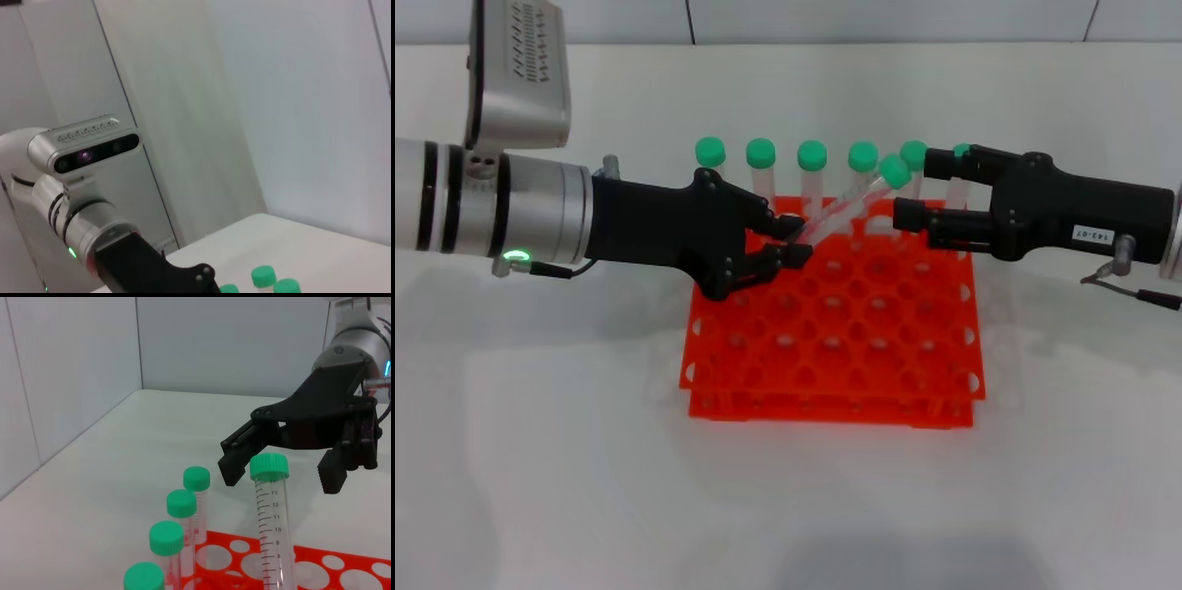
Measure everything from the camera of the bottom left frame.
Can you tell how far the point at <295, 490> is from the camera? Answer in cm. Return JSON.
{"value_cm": 46.9}

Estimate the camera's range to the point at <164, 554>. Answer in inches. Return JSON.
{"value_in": 8.5}

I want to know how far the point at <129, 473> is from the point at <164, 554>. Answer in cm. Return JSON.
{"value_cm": 29.5}

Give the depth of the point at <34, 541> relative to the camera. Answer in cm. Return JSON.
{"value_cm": 38.4}

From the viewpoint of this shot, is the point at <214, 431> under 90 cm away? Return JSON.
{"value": true}

